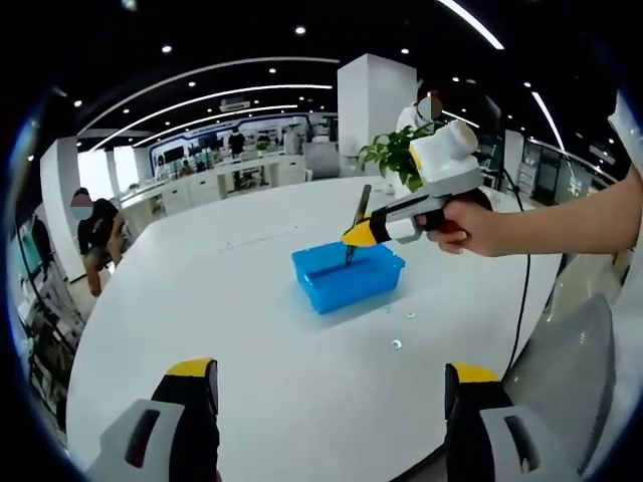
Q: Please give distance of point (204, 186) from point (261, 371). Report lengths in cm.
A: 259.3 centimetres
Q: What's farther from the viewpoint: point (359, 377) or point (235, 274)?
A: Point (235, 274)
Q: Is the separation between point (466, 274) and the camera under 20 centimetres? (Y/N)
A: N
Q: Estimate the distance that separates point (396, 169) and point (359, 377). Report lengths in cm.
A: 66.6 centimetres
